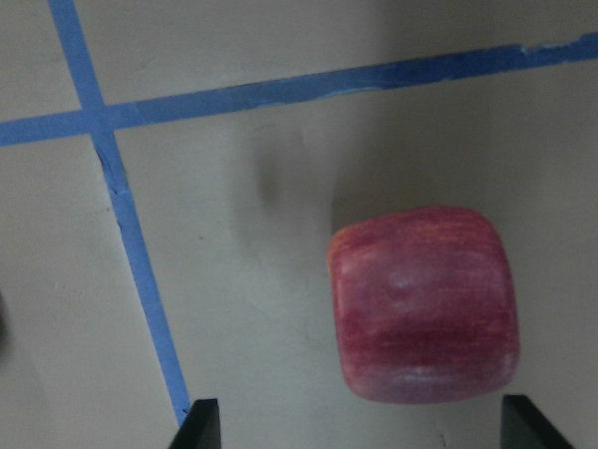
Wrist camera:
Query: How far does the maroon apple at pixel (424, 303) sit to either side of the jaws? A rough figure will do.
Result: From here, 2 cm right.
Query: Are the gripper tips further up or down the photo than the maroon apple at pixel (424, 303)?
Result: In the photo, the gripper tips appear further down.
